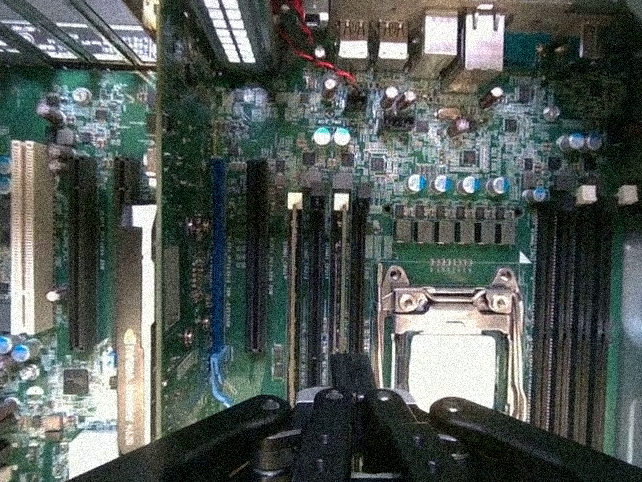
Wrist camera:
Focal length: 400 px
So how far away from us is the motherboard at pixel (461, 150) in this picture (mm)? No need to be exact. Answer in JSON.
{"estimate_mm": 195}
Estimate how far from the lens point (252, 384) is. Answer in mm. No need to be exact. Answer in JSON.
{"estimate_mm": 194}
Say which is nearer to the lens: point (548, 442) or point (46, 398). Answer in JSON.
{"estimate": "point (548, 442)"}
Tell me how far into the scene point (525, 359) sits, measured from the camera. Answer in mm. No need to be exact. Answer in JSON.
{"estimate_mm": 199}
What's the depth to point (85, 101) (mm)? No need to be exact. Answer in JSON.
{"estimate_mm": 185}
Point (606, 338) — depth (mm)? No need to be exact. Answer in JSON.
{"estimate_mm": 200}
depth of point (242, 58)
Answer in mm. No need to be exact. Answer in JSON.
{"estimate_mm": 173}
